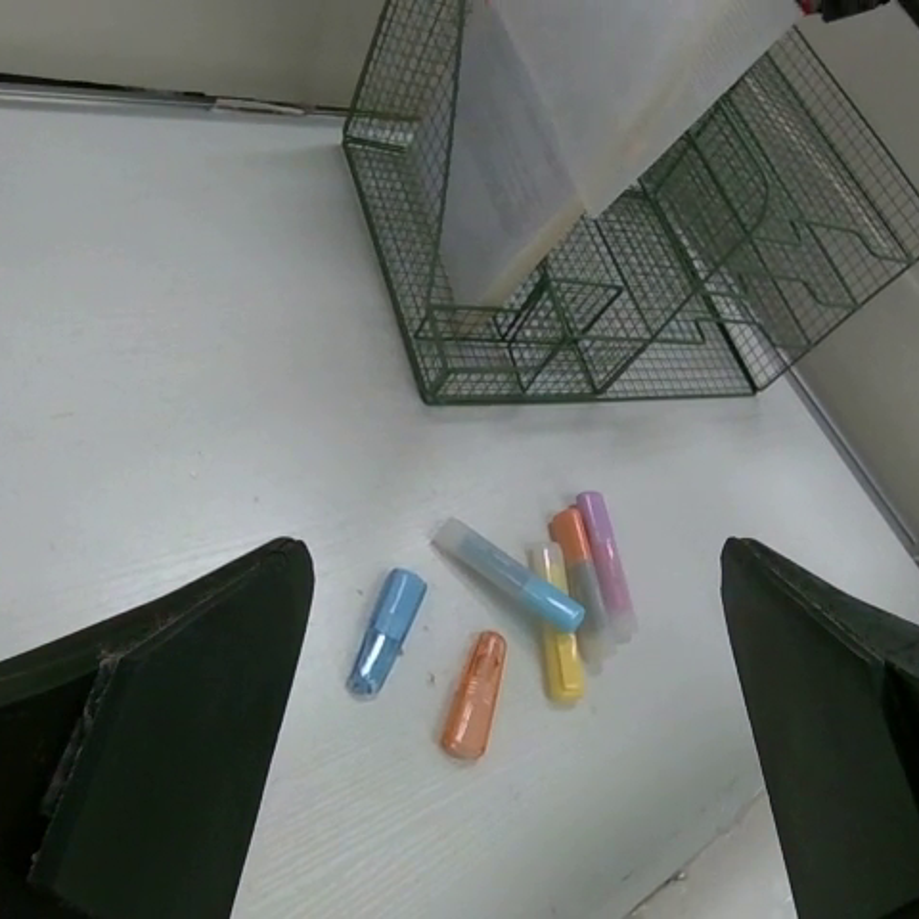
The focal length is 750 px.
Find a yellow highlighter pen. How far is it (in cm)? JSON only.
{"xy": [561, 659], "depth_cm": 51.7}
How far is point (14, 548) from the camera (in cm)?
40.7
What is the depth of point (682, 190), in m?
0.930
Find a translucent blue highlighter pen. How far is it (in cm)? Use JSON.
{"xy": [404, 592], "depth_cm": 48.7}
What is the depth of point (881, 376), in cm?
85.5
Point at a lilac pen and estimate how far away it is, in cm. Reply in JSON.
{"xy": [590, 506], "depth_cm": 59.8}
